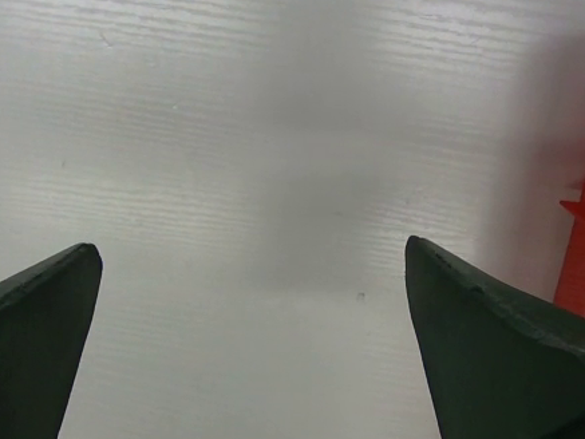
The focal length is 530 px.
> The spot at (537, 428) nearer to the lens than the spot at (236, 114)?
Yes
> distance camera the spot at (382, 398)
Measure in cm. Reply in plain English.
The depth of the spot at (382, 398) is 28.9cm.
> camera to the spot at (491, 260) distance pls
Measure in cm. Reply in plain English.
The depth of the spot at (491, 260) is 25.8cm.
> what is distance of the spot at (130, 94) to the camera
Measure in cm. Reply in plain English.
Looking through the camera, the spot at (130, 94) is about 25.0cm away.
> In this picture, how far from the camera is the spot at (447, 196), in cm? Reply in plain English.
The camera is separated from the spot at (447, 196) by 25.0cm.
> What is the depth value of the spot at (293, 208), in cm? Reply in plain English.
From the look of it, the spot at (293, 208) is 26.0cm from the camera.
